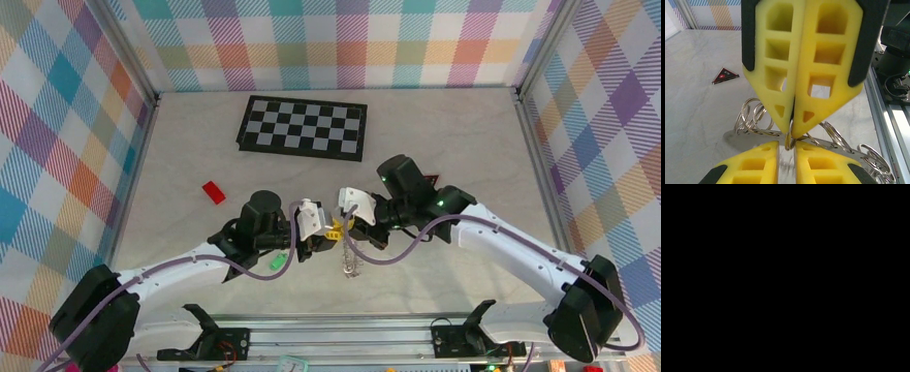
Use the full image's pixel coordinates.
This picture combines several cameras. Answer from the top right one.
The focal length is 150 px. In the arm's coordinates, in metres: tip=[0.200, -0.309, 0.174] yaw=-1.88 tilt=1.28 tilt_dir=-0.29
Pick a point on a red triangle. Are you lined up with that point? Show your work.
Red triangle: pixel (725, 75)
Where the gripper would land if it went straight down: (786, 149)
Offset right in the image ≈ -0.170 m
Offset up in the image ≈ 0.279 m
Image right, in the arm's axes = (cos(yaw), sin(yaw)) = (cos(-1.88), sin(-1.88)) = (-0.304, -0.953)
Image up, in the arm's axes = (-sin(yaw), cos(yaw)) = (0.953, -0.304)
Move = offset right · image right + offset up · image up = -0.170 · (-0.304, -0.953) + 0.279 · (0.953, -0.304) = (0.318, 0.077) m
Target = tip + move = (0.200, -0.309) + (0.318, 0.077) = (0.518, -0.232) m
Length of the move = √(0.318² + 0.077²) = 0.327 m
Lined up (within 0.02 m)? 0.327 ≥ 0.02, so no
